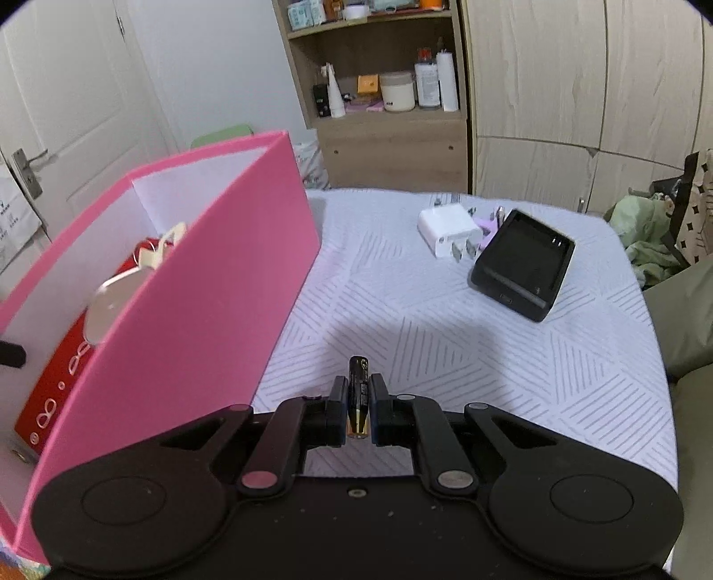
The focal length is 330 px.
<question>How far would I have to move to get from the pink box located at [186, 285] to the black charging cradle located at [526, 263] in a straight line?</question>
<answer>approx. 22.0 cm</answer>
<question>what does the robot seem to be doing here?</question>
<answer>it seems to be moving a small black and gold cylinder it has gripped.</answer>
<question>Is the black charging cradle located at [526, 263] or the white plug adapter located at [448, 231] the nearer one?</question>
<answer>the black charging cradle</answer>
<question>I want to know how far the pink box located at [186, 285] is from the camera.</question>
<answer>approx. 13.9 cm</answer>
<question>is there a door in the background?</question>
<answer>yes, on the left</answer>
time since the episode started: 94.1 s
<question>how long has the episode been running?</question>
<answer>94.1 s</answer>
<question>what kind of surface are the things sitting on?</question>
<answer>a table with a white patterned cover</answer>
